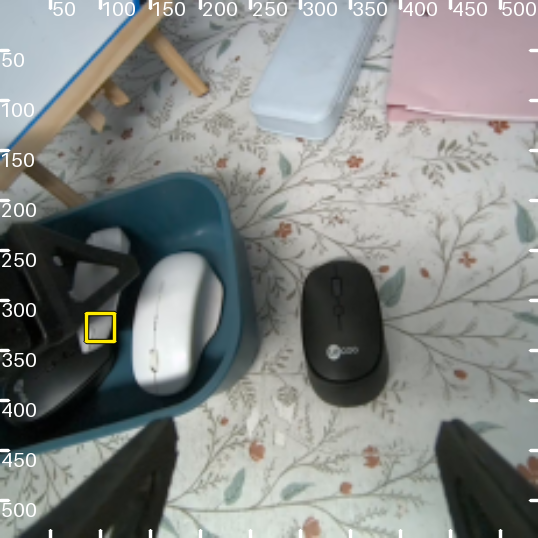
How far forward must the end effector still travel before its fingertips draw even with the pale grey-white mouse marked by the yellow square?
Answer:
4.4in
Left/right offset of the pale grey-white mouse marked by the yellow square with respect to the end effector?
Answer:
6.0in left
